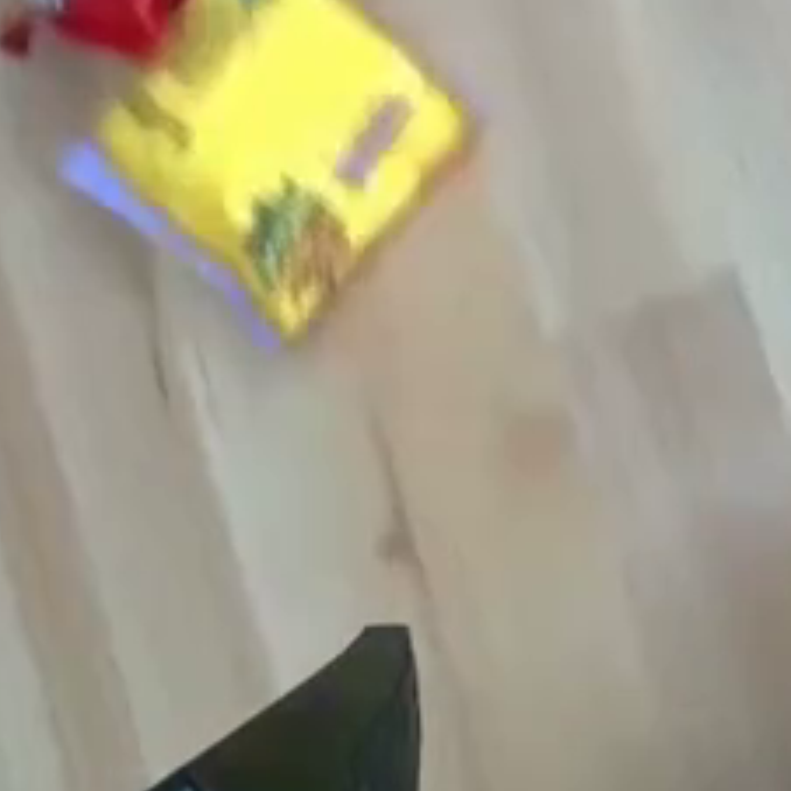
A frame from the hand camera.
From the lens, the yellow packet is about 25 cm away.
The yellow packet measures 7 cm across.
